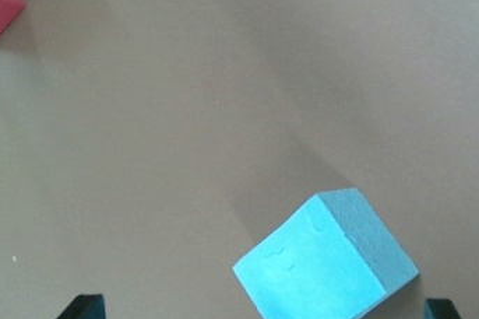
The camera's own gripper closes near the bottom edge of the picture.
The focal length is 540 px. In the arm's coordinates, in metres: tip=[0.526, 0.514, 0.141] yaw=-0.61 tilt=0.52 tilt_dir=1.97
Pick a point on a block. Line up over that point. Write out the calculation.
Block: pixel (331, 263)
Going straight down, the gripper lands at: (370, 268)
Error right in the picture ≈ -0.018 m
Error up in the picture ≈ 0.002 m
Picture right, in the arm's axes = (cos(yaw), sin(yaw)) = (cos(-0.61), sin(-0.61)) = (0.820, -0.573)
Picture up, in the arm's axes = (-sin(yaw), cos(yaw)) = (0.573, 0.820)
Move = error right · picture right + error up · picture up = -0.018 · (0.820, -0.573) + 0.002 · (0.573, 0.820) = (-0.014, 0.012) m
Target = tip + move = (0.526, 0.514) + (-0.014, 0.012) = (0.512, 0.526) m
Length of the move = √((-0.014)² + 0.012²) = 0.018 m
Lined up already (within 0.02 m)? 0.018 < 0.02, so yes
